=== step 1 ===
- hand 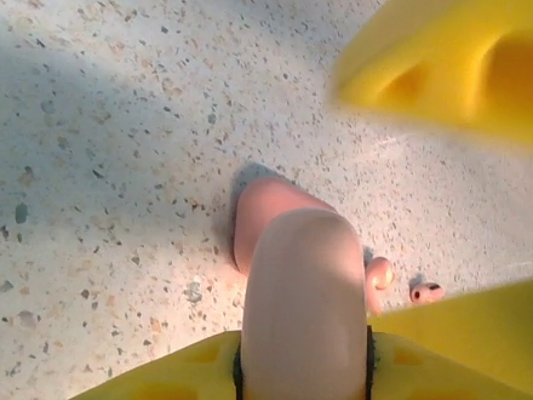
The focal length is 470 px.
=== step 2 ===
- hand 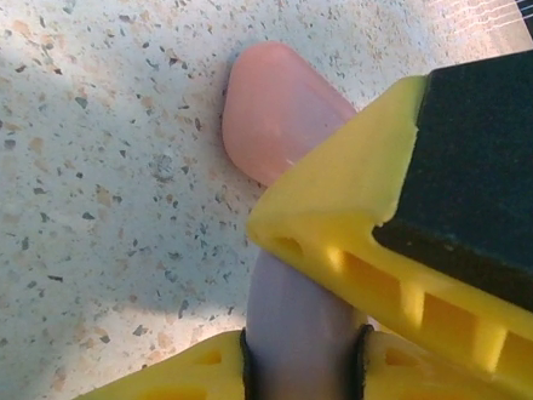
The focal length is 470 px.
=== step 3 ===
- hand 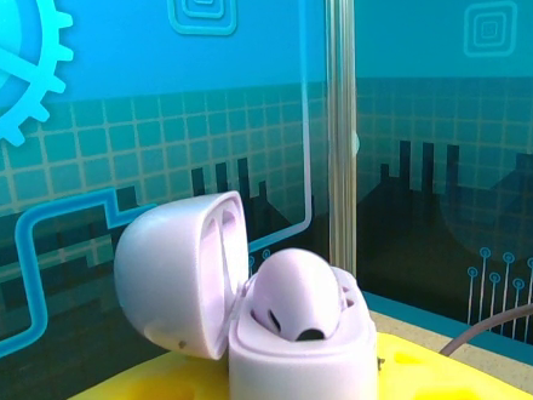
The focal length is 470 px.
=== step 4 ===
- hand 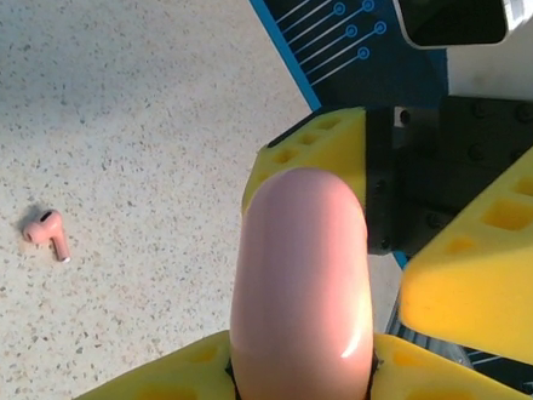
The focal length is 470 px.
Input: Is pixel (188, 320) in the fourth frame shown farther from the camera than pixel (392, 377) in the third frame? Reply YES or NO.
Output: YES.
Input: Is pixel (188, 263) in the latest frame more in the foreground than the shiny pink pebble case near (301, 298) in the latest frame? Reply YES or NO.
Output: NO.
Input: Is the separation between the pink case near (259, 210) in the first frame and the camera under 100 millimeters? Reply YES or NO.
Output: NO.
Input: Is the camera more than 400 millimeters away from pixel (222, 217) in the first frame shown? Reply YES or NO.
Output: NO.
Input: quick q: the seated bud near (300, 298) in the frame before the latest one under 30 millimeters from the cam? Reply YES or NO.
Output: NO.
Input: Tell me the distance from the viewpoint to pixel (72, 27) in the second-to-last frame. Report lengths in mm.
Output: Approx. 529 millimeters.
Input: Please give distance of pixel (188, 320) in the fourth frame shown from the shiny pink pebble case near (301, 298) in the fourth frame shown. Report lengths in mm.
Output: Approx. 303 millimeters.
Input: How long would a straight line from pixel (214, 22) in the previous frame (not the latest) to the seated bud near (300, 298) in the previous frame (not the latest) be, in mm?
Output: Approx. 654 millimeters.
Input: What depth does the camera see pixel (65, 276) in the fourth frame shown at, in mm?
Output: Approx. 292 millimeters.
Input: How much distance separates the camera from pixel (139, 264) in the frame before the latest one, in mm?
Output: Approx. 65 millimeters.
